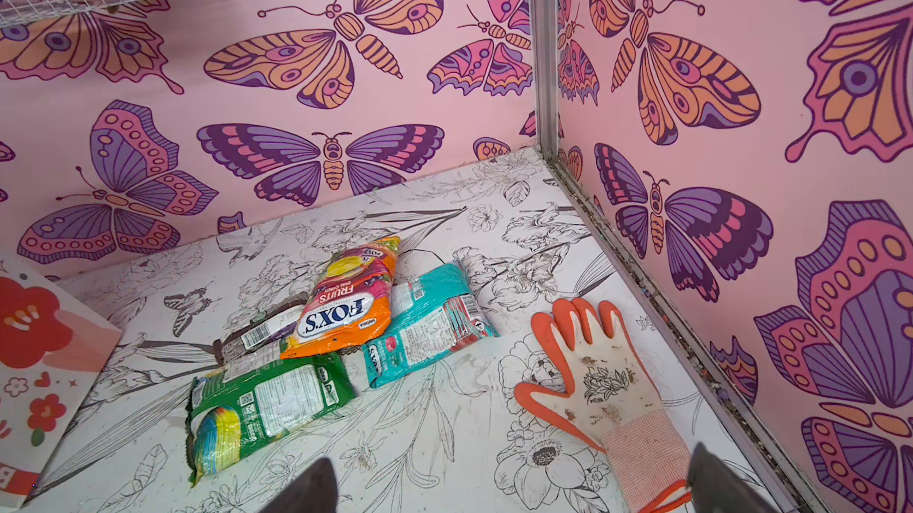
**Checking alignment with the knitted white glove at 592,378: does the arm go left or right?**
Right

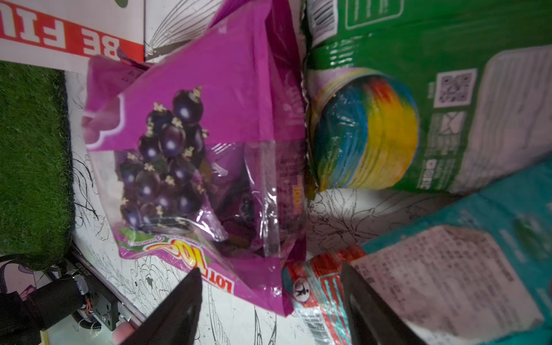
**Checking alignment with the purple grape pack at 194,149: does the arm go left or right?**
Left

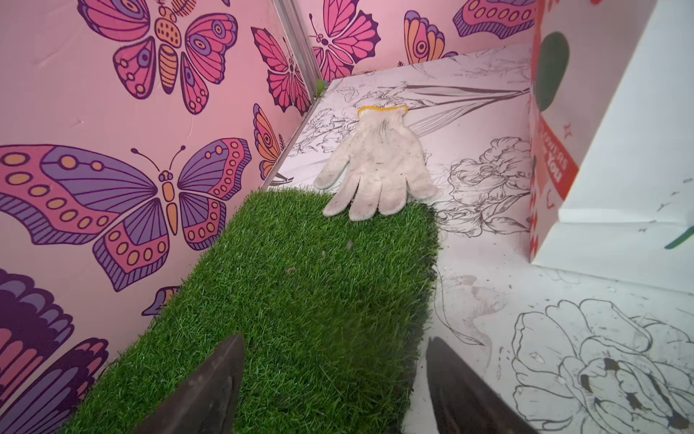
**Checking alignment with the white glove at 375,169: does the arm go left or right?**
Right

